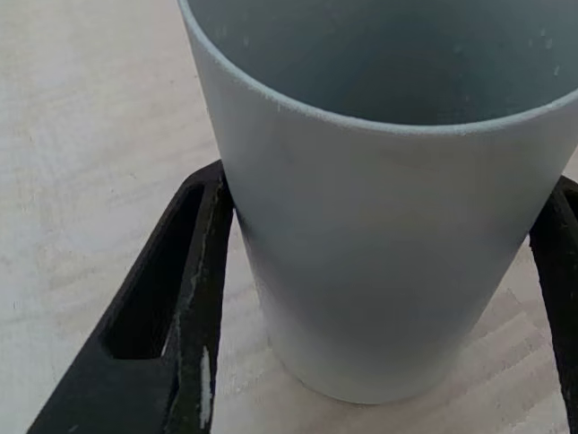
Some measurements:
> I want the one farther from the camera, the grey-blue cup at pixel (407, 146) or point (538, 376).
point (538, 376)
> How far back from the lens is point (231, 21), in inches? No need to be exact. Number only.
4
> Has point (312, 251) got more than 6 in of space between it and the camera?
no
